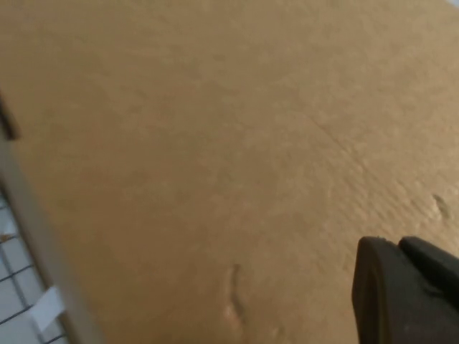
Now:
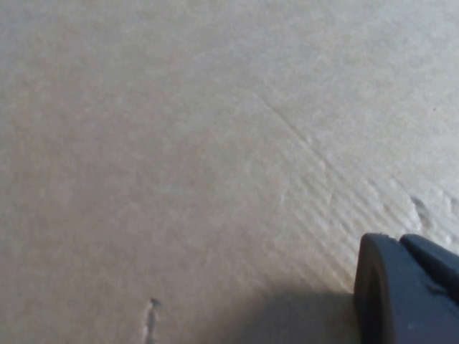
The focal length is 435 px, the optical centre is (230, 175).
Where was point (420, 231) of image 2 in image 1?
[439, 222]
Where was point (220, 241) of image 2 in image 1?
[282, 224]
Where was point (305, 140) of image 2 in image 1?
[345, 150]
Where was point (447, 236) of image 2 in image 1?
out of view
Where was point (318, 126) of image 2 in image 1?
[356, 140]
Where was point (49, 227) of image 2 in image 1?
[159, 210]
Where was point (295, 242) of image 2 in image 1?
[340, 226]
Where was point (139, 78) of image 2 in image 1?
[215, 104]
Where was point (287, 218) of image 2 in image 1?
[333, 208]
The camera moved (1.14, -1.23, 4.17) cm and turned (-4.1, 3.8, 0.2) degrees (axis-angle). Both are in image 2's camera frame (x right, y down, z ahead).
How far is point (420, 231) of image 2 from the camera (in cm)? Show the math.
Match in image 1: (439, 222)
Lens distortion: small
Corrected for the turn = (439, 222) rotated by (4.1, -3.8, -0.2) degrees = (404, 189)
Disparity in y = 189 − 231 = -42 px
Pixels from centre = 189 − 175 = 14 px
Depth = (focal length × move down − pixels from centre × move ahead) ÷ disparity = (435 × (-1.23) − 14 × 4.17) ÷ (-42) = (-535.05 − 58.38) ÷ (-42) = -593.43 ÷ (-42) = 14.1 cm
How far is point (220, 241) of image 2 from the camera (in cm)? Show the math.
Match in image 1: (282, 224)
Lens distortion: small
Corrected for the turn = (282, 224) rotated by (4.1, -3.8, -0.2) degrees = (253, 192)
Disparity in y = 192 − 241 = -49 px
Pixels from centre = 192 − 175 = 17 px
Depth = (focal length × move down − pixels from centre × move ahead) ÷ disparity = (435 × (-1.23) − 17 × 4.17) ÷ (-49) = (-535.05 − 70.89) ÷ (-49) = -605.94 ÷ (-49) = 12.4 cm
